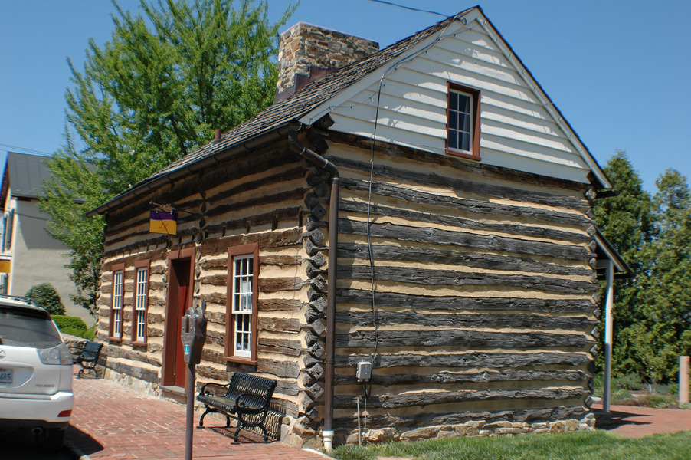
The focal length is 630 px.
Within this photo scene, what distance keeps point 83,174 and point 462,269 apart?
1662 cm

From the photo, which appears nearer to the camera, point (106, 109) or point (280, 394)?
point (280, 394)

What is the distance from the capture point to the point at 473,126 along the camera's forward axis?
407 inches

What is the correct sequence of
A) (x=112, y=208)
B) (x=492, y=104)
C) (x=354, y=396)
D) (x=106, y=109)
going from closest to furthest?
(x=354, y=396) < (x=492, y=104) < (x=112, y=208) < (x=106, y=109)

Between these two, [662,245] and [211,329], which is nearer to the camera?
[211,329]

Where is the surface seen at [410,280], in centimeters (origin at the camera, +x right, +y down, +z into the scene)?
(93, 73, 910)

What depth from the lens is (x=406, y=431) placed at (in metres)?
8.82

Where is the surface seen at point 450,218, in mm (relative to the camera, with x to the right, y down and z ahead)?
(1599, -182, 9688)

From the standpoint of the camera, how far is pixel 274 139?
8562mm

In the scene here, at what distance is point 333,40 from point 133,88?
34.4ft

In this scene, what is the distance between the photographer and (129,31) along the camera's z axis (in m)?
21.9

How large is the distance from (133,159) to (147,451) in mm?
15399

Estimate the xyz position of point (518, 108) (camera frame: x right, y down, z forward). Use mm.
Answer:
(2938, -2065, 10773)

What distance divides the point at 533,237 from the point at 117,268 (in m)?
10.4

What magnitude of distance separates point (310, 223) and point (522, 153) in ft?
14.5

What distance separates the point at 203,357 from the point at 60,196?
15.3 m

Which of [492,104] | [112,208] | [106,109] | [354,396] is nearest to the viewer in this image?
[354,396]

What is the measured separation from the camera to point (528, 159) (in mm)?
10766

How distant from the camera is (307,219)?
829 cm

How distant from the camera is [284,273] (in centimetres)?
863

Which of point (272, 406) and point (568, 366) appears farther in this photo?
point (568, 366)

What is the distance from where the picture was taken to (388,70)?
9242mm

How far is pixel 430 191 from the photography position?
9555 mm
